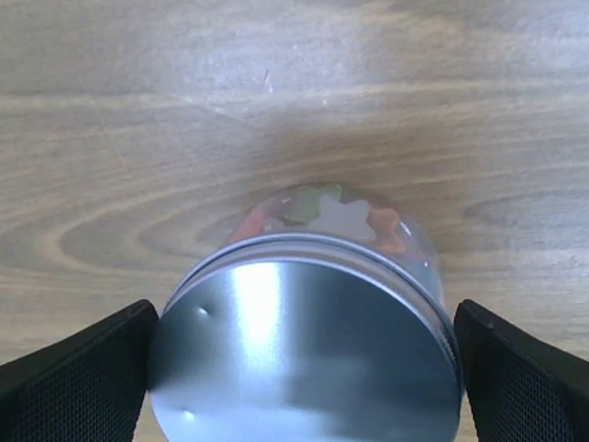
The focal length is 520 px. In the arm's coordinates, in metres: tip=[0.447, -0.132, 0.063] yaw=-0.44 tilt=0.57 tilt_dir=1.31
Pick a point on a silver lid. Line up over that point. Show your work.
Silver lid: pixel (305, 371)
Where the gripper would land: (303, 311)
Error right in the image ~ 0.006 m
Error up in the image ~ 0.002 m
Image right, in the arm's axes = (cos(yaw), sin(yaw)) = (cos(-0.44), sin(-0.44)) = (0.905, -0.426)
Image up, in the arm's axes = (-sin(yaw), cos(yaw)) = (0.426, 0.905)
Move = error right * image right + error up * image up = 0.006 * (0.905, -0.426) + 0.002 * (0.426, 0.905) = (0.006, -0.001) m
New position = tip + move = (0.447, -0.132) + (0.006, -0.001) = (0.453, -0.133) m
Distance to move = sqrt(0.006**2 + (-0.001)**2) = 0.006 m
Already lined up (within 0.02 m)? 0.006 < 0.02, so yes
